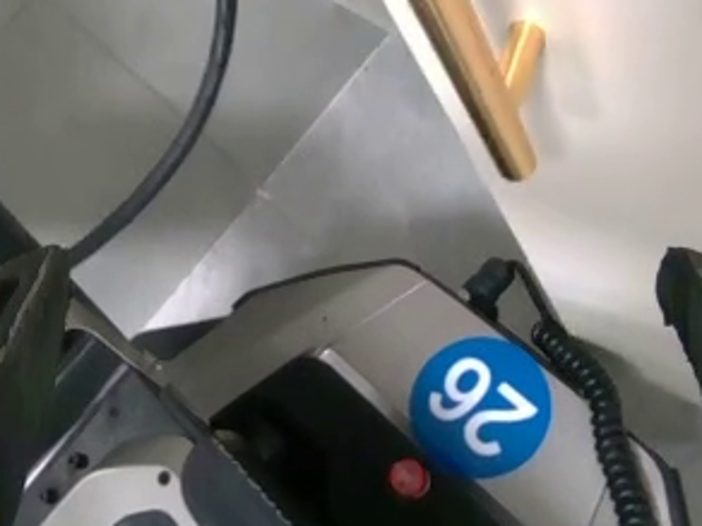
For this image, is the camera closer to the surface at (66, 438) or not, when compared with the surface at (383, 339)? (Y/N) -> Y
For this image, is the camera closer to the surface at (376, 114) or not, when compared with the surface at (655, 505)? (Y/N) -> N
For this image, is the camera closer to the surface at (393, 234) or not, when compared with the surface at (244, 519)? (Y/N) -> N
